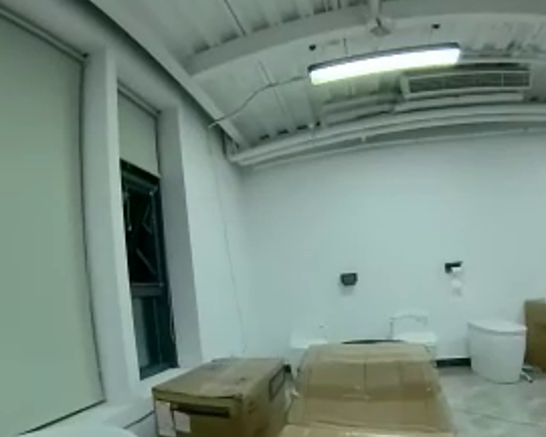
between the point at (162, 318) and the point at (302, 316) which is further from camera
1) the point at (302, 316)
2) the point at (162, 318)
1) the point at (302, 316)
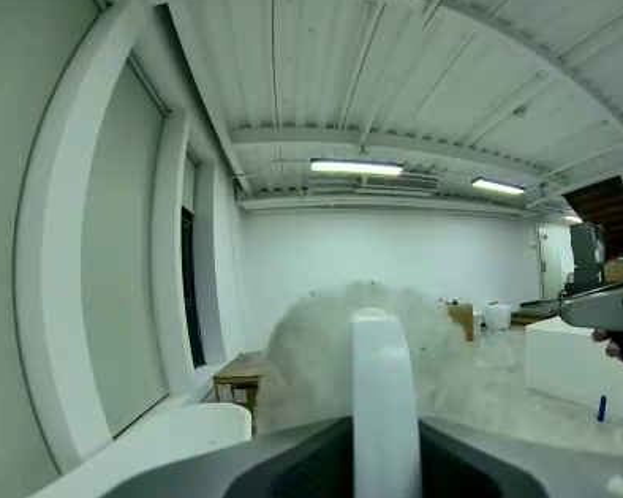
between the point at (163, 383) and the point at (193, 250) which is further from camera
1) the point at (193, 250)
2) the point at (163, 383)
1) the point at (193, 250)
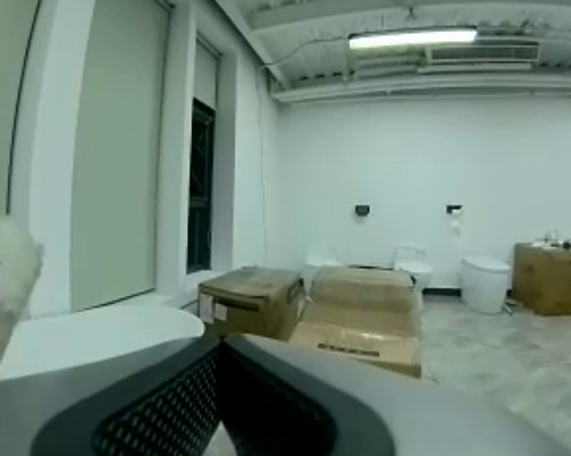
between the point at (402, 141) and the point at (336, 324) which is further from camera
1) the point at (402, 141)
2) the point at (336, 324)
1) the point at (402, 141)
